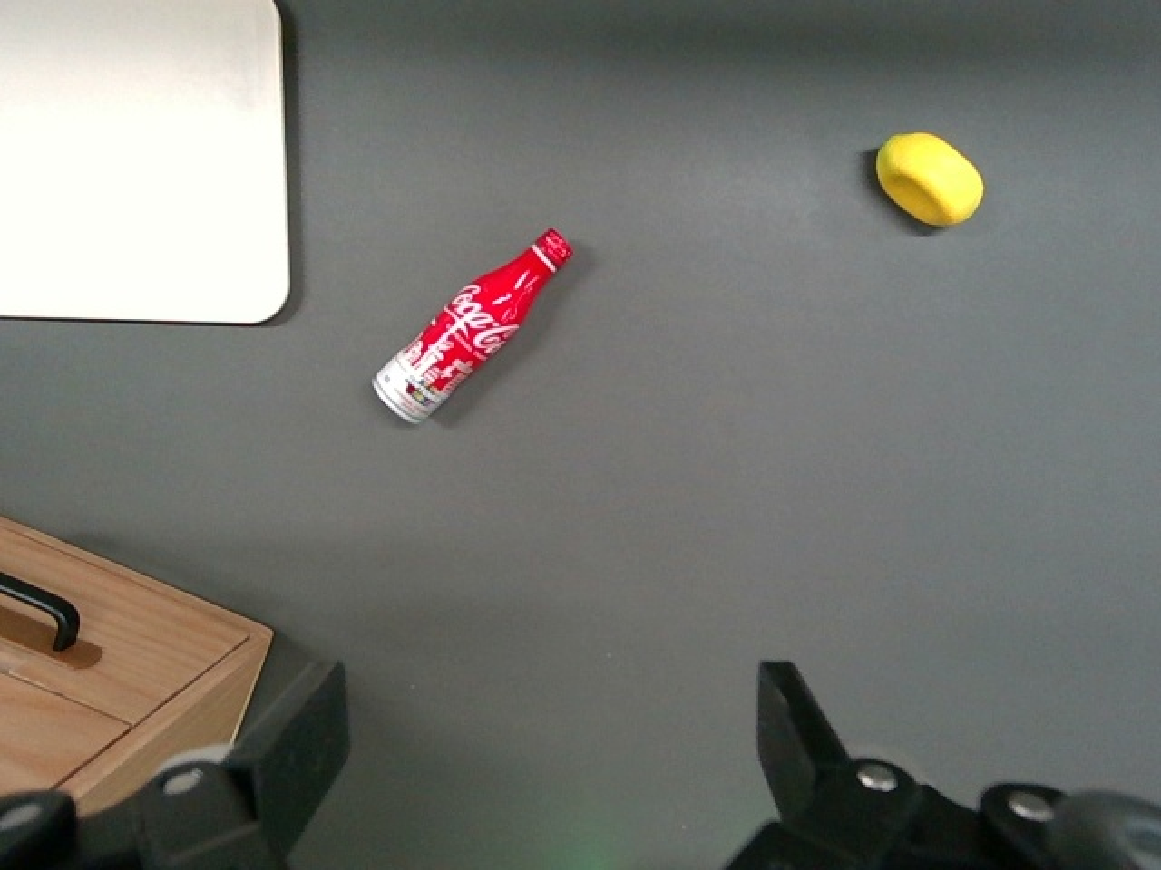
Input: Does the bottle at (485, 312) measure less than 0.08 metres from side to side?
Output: Yes
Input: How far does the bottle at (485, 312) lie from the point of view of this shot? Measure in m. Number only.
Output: 0.534
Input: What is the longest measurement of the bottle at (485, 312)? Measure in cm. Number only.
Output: 18.9
